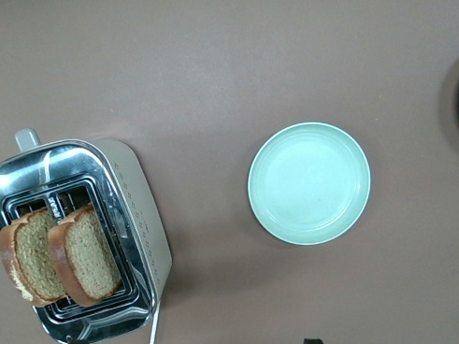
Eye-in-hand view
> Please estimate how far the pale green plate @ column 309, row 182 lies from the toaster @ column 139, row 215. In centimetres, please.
Roughly 28.7cm in a straight line.
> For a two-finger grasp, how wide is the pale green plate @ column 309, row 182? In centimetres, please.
Something like 20.0cm.
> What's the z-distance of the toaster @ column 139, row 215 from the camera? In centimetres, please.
The camera is 47.2cm from the toaster @ column 139, row 215.
